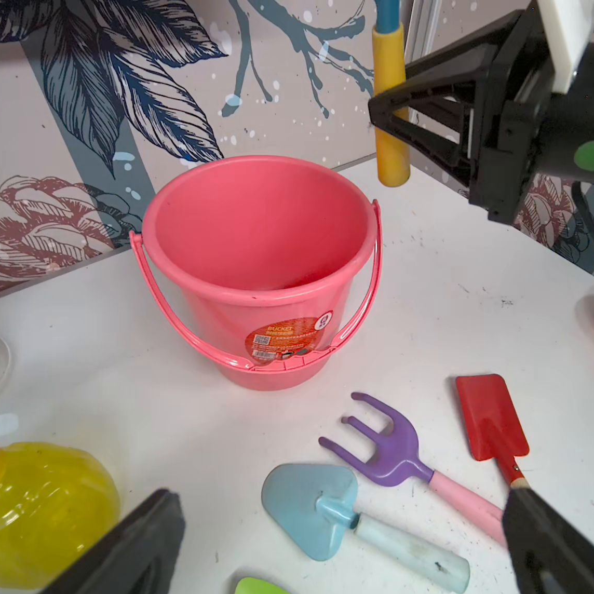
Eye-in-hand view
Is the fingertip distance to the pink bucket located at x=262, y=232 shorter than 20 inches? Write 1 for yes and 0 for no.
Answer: 1
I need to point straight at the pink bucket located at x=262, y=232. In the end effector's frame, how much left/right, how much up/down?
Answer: 4.1 inches to the left, 1.4 inches down
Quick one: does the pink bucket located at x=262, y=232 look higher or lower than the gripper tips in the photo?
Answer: higher
